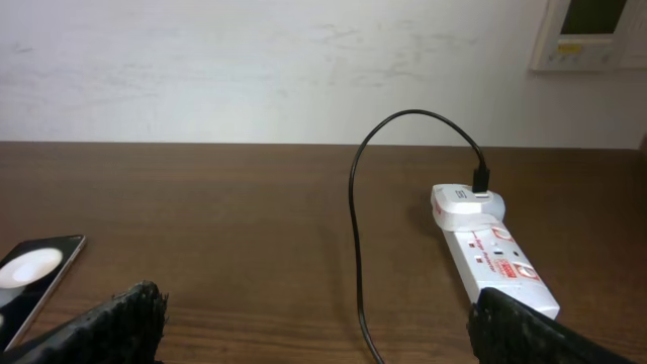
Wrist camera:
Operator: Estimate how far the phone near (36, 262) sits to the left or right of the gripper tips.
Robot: left by 30.3 centimeters
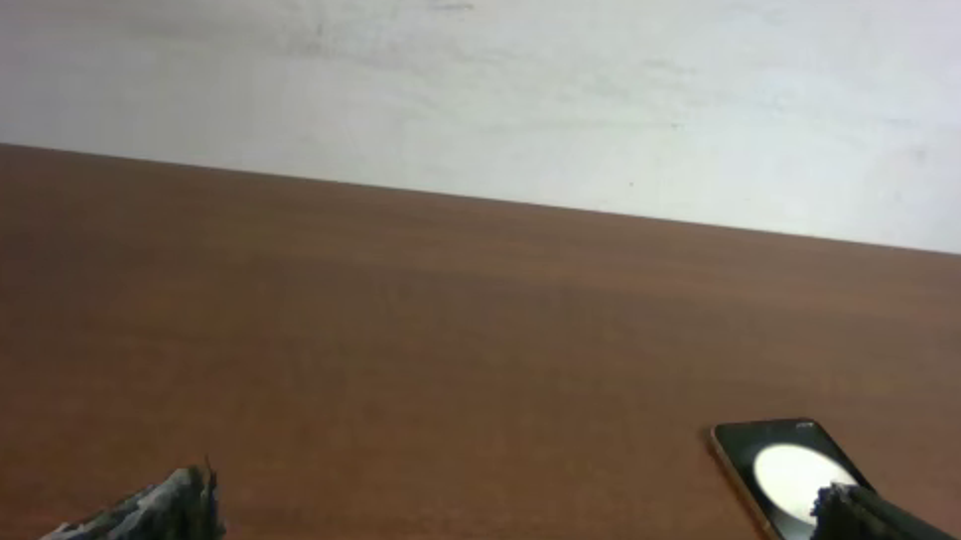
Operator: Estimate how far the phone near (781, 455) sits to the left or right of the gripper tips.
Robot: right by 14.0 centimeters
